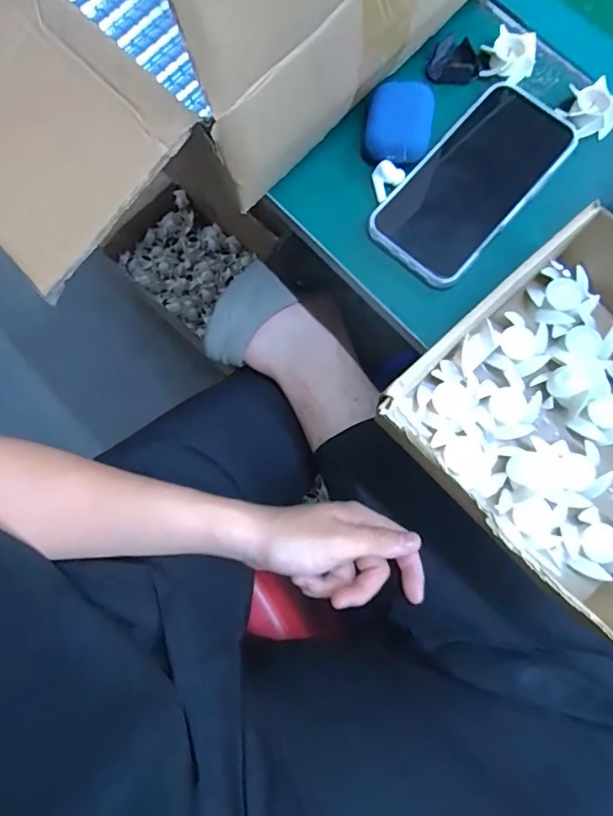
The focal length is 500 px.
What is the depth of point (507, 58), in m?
0.39
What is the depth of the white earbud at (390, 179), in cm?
39.3
